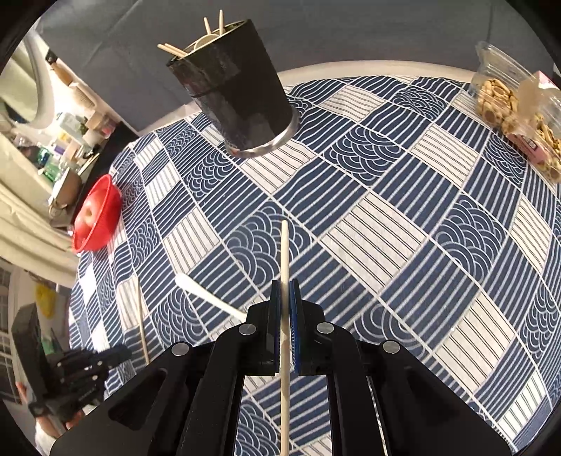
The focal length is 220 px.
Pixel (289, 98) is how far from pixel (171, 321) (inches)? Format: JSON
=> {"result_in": 14.4}
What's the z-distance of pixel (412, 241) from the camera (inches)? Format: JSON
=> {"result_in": 6.6}
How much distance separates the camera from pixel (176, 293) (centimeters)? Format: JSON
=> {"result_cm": 23.0}
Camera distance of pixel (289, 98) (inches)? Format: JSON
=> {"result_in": 11.9}
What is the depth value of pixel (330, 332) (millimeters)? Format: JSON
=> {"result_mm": 69}
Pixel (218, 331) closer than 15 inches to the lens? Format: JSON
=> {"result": true}
